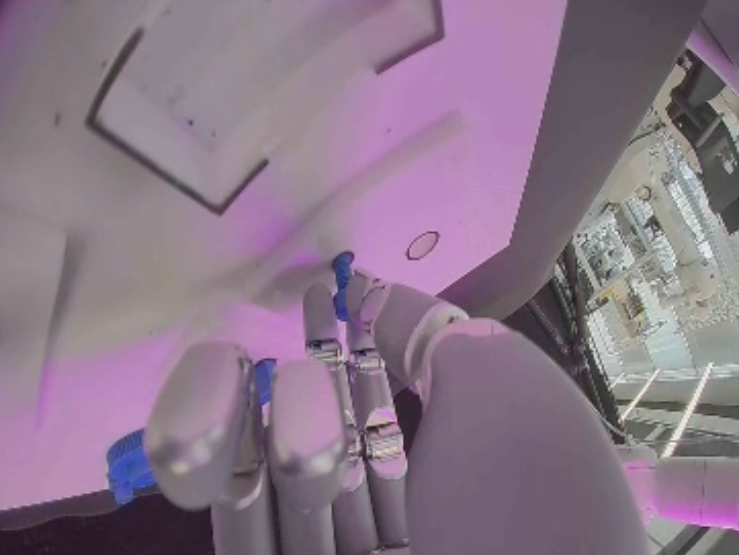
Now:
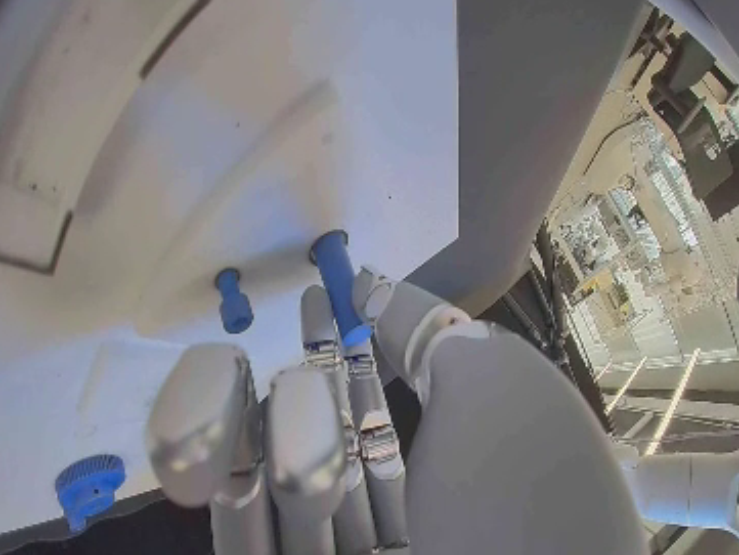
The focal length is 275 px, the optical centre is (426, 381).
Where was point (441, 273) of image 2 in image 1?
[484, 278]
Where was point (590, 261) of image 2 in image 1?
[606, 270]
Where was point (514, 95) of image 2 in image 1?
[572, 131]
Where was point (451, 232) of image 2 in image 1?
[504, 240]
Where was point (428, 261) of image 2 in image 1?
[478, 267]
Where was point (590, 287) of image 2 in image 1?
[605, 297]
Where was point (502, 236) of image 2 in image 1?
[539, 247]
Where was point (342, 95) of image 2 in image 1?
[461, 124]
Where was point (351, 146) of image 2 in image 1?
[454, 165]
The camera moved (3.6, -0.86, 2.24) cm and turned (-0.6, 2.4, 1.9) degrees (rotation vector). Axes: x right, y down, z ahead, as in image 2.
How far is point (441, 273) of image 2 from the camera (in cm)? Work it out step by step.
Match in image 1: (484, 278)
Lens distortion: too large to triangulate
Depth by eye ≈ 27.5 cm
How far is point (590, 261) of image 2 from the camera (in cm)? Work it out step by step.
Match in image 1: (606, 270)
Lens distortion: too large to triangulate
Depth by eye ≈ 286.8 cm
